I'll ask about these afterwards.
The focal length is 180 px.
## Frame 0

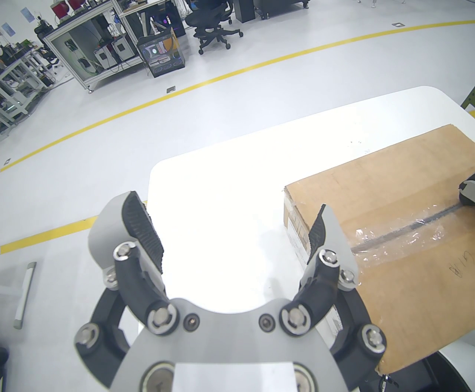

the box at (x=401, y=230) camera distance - 0.21 m
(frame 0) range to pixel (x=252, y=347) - 0.05 m
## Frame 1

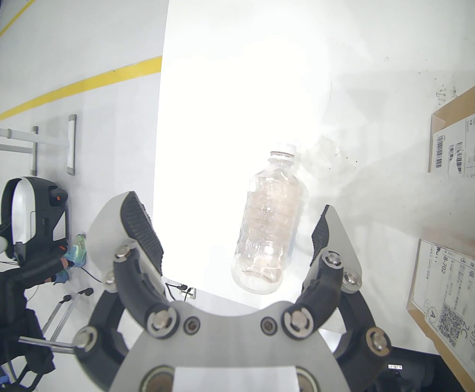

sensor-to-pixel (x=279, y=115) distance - 0.25 m
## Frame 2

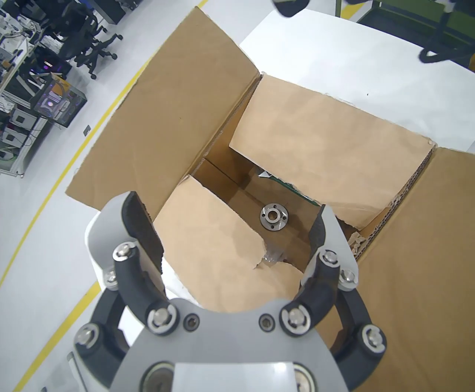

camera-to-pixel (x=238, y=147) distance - 0.29 m
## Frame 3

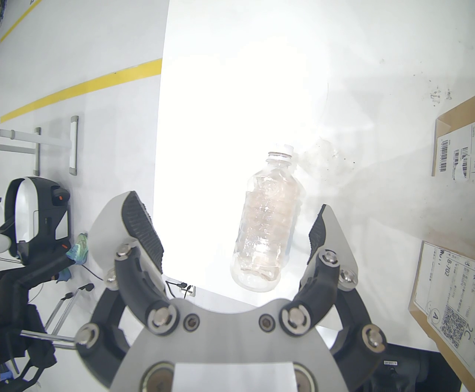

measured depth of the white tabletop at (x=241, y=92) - 0.27 m
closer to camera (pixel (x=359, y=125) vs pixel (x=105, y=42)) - pixel (x=359, y=125)
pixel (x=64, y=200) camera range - 1.38 m
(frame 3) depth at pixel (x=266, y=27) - 0.25 m
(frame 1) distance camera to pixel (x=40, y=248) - 1.19 m
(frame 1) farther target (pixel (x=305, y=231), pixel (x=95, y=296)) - pixel (x=95, y=296)
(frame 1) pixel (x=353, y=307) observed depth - 0.07 m
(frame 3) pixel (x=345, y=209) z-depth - 0.23 m
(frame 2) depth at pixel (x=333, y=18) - 0.42 m
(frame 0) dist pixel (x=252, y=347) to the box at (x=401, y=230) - 0.26 m
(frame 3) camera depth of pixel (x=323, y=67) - 0.23 m
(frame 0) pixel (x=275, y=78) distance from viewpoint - 1.78 m
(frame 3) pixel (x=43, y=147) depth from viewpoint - 1.56 m
